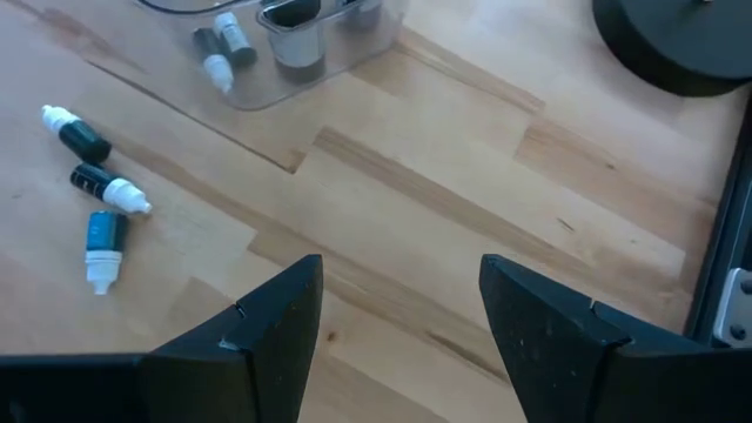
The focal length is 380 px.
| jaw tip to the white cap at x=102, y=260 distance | 8 in. |
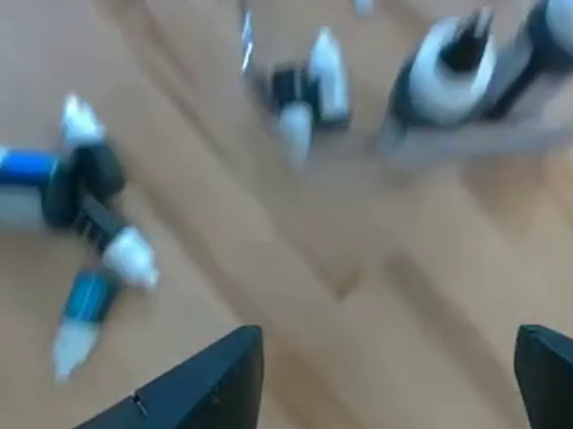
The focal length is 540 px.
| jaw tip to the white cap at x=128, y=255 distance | 7 in. |
